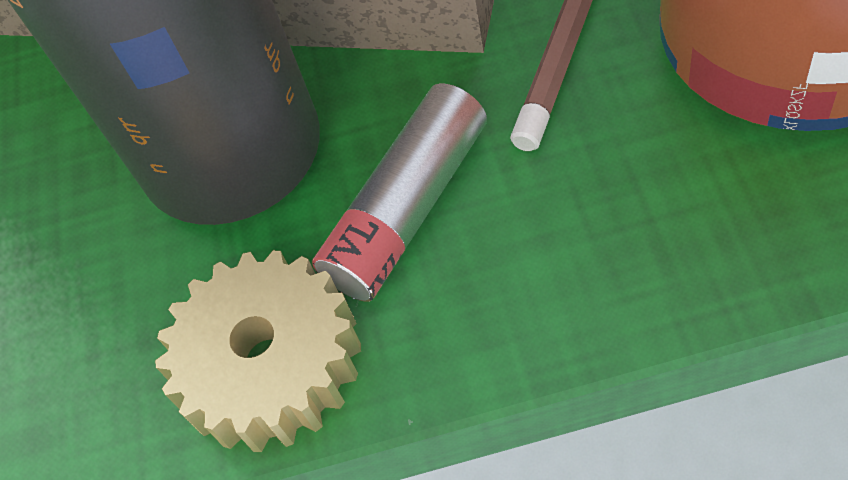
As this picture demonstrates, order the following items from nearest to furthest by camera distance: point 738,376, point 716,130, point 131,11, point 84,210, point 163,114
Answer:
point 131,11
point 163,114
point 738,376
point 716,130
point 84,210

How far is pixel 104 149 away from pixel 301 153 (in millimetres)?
80

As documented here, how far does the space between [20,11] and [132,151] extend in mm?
54

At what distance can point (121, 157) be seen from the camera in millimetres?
295

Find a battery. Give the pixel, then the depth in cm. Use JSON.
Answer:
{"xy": [401, 192], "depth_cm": 28.9}

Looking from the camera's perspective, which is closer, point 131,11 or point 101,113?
point 131,11

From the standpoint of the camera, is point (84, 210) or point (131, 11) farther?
point (84, 210)

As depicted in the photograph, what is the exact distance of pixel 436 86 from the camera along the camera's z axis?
0.308 m

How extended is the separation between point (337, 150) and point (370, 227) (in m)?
0.052

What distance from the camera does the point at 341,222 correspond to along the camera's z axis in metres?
0.288

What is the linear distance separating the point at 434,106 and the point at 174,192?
0.272 feet

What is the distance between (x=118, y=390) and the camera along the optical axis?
292mm

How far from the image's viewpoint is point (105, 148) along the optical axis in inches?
13.47

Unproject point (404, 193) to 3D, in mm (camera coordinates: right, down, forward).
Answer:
(-6, -14, 289)

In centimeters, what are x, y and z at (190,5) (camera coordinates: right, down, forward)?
(-5.7, -5.7, 24.0)

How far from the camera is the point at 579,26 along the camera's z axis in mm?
329

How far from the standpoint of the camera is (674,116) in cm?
31.2

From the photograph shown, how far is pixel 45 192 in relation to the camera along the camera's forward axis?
0.336 m
